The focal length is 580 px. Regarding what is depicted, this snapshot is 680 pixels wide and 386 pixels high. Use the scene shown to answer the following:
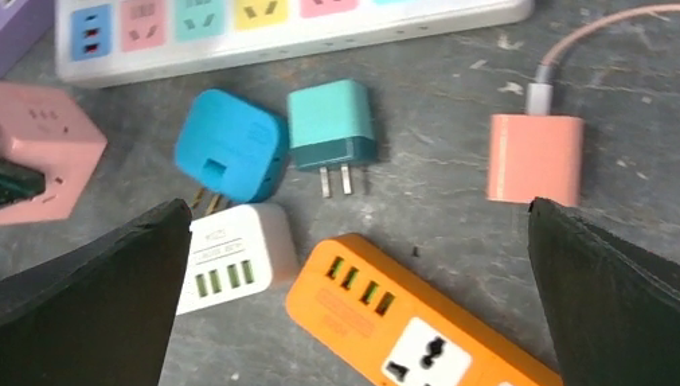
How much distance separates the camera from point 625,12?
0.889 ft

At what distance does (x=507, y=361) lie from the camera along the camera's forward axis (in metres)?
0.269

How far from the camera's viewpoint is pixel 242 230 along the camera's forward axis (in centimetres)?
32.3

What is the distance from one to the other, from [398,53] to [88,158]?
0.192 m

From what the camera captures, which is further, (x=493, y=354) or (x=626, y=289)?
(x=493, y=354)

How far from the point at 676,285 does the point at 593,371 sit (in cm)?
2.9

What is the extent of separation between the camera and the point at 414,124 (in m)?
0.316

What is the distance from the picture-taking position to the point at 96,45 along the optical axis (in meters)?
0.368

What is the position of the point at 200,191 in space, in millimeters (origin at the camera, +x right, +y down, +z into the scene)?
(-87, -1, 369)

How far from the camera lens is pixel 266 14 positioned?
1.046 ft

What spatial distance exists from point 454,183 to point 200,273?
5.91 inches

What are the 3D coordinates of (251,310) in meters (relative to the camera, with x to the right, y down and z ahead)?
(-0.052, 0.069, 0.356)

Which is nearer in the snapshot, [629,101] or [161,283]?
[161,283]

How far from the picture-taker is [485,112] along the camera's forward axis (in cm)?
30.2

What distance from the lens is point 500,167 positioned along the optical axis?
0.897 ft

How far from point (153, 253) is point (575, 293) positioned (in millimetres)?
89

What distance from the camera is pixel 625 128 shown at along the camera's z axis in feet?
0.902

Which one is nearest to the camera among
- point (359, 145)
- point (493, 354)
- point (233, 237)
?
point (493, 354)

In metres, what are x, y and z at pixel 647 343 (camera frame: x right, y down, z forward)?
(0.047, 0.023, 0.089)

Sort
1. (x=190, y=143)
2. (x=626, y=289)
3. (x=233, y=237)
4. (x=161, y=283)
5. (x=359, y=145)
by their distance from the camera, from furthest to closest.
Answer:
1. (x=190, y=143)
2. (x=233, y=237)
3. (x=359, y=145)
4. (x=161, y=283)
5. (x=626, y=289)

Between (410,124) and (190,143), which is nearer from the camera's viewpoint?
(410,124)

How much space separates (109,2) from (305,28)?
0.142m
